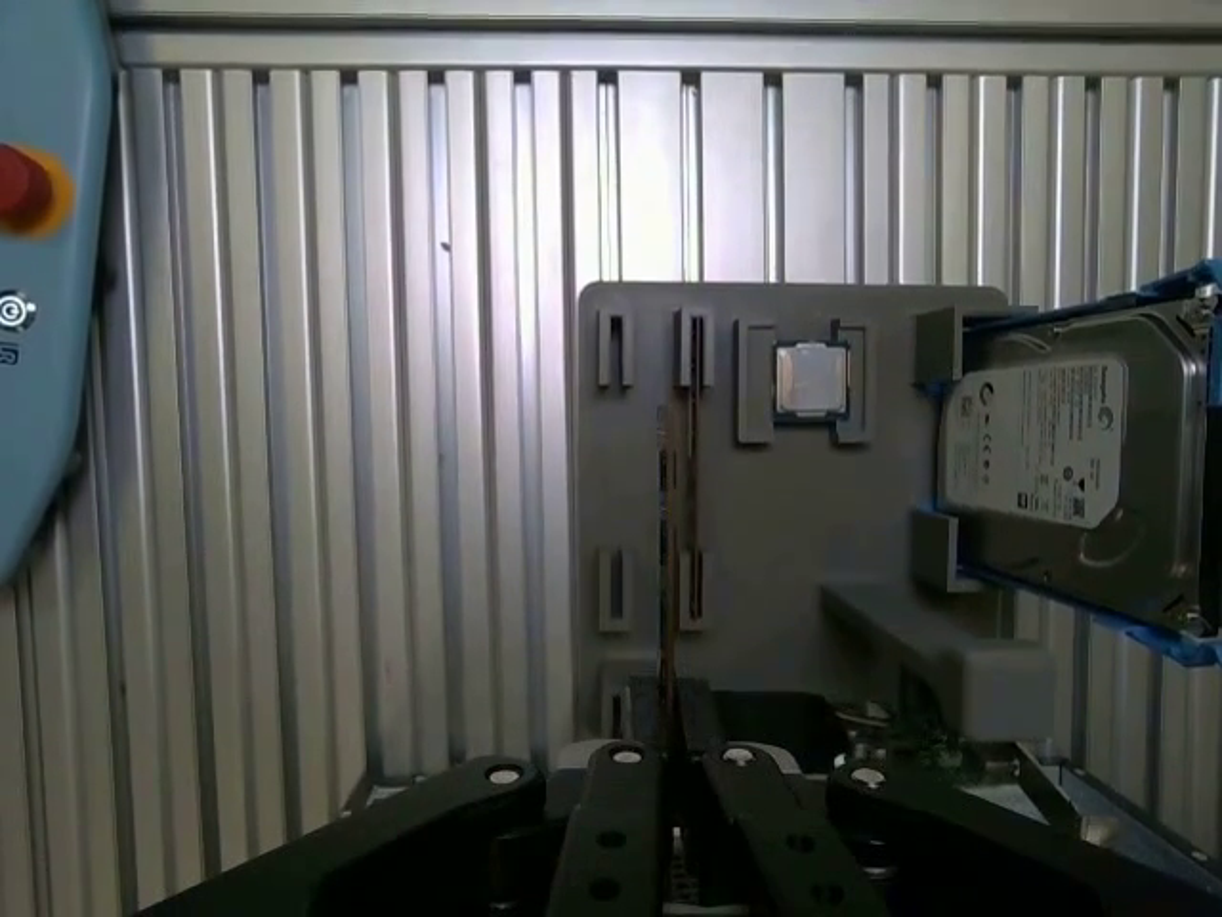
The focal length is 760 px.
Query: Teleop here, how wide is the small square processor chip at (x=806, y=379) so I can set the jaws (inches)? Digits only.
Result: 1.3
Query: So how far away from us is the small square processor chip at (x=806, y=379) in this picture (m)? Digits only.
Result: 0.342
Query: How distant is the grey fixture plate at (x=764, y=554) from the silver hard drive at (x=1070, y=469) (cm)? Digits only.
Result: 13.6
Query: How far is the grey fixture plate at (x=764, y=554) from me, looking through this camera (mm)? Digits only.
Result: 358
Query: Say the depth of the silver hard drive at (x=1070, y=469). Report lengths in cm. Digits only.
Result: 26.4
